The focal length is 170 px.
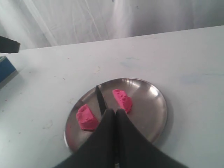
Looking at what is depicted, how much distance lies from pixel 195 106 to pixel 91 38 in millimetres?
697

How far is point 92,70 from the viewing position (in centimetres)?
65.0

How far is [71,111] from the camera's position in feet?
1.596

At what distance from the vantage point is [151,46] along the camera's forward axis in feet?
2.156

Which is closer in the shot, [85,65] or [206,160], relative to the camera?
[206,160]

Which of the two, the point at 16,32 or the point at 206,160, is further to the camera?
the point at 16,32

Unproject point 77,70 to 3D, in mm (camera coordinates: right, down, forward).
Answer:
(-137, -21, 688)

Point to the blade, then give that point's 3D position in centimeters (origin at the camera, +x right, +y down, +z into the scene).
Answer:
(101, 101), at (-2.6, 7.0, 47.0)

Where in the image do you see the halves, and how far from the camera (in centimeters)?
[86,118], 43.2 centimeters

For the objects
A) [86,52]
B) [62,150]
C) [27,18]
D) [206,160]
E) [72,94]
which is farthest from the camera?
[27,18]

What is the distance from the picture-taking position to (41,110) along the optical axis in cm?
55.4

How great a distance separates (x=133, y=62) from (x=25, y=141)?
40.5cm

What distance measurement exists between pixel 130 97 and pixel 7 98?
49.8 centimetres

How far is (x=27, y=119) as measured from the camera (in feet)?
1.773

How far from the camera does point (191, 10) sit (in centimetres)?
67.9

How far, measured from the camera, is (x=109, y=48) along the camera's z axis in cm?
74.9

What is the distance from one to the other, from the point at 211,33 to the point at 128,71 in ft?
1.036

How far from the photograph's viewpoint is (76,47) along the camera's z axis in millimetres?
866

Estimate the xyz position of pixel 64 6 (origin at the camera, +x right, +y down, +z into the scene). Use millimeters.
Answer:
(-238, -352, 882)
